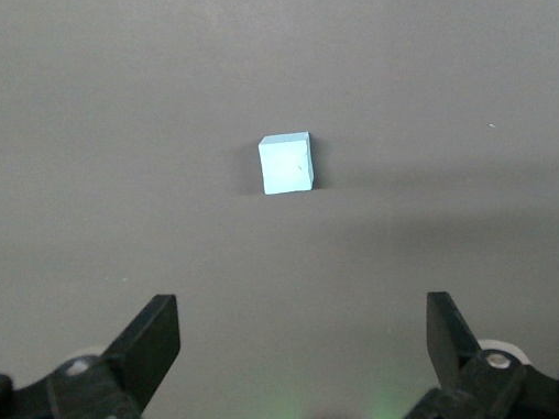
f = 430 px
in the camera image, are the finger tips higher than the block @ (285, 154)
No.
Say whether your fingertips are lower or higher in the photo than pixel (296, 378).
The fingertips are higher in the photo.
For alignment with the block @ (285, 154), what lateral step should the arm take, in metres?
Something like 0.045 metres left.
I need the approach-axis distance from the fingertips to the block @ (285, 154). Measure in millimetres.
Around 350 millimetres forward.
